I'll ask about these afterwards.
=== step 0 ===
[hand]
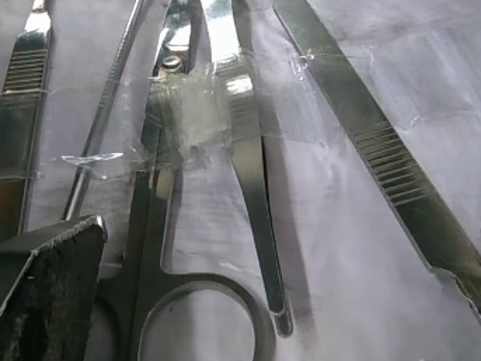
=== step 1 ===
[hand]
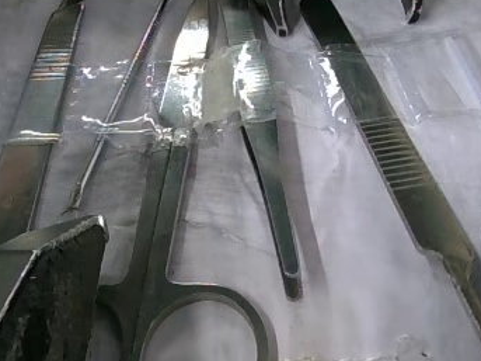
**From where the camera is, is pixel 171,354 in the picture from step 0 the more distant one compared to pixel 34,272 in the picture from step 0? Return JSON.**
{"result": true}

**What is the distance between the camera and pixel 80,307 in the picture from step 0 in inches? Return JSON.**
{"result_in": 3.2}

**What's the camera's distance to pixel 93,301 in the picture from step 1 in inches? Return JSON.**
{"result_in": 3.4}

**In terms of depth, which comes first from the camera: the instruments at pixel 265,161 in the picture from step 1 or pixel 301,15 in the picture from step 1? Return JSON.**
{"result": "instruments at pixel 265,161 in the picture from step 1"}

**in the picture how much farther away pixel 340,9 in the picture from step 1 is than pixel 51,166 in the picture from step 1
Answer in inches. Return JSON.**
{"result_in": 1.8}

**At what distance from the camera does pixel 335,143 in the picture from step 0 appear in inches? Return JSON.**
{"result_in": 4.8}

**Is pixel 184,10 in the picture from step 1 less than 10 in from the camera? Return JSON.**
{"result": true}

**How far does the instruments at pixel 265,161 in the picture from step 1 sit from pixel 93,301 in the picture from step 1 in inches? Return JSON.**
{"result_in": 2.0}

